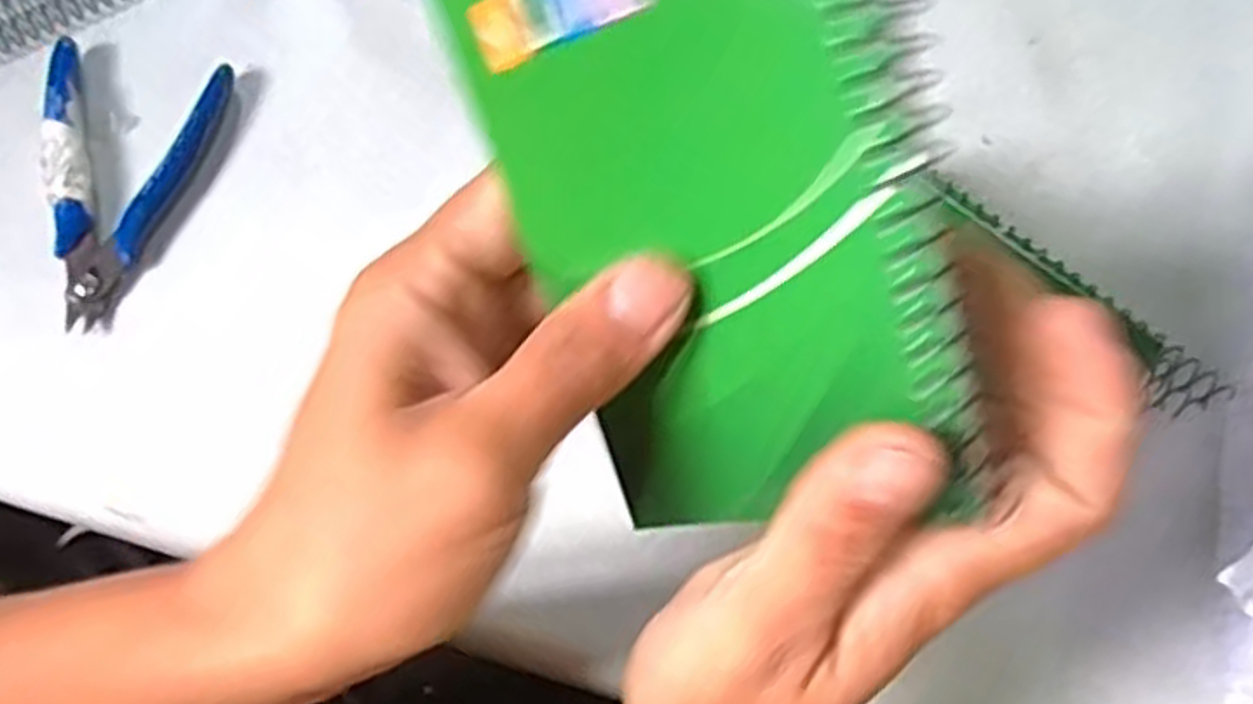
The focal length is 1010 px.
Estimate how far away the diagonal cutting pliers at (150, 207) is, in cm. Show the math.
Opposite edges: (228, 64), (65, 328)
Real span across the line of sight ≈ 11.8 cm
Span in pixels = sqrt((228 - 65)^2 + (328 - 64)^2) = 310 px
Depth = focal length * real span / span in pixels = 1010 * 11.8 / 310 = 38.4 cm
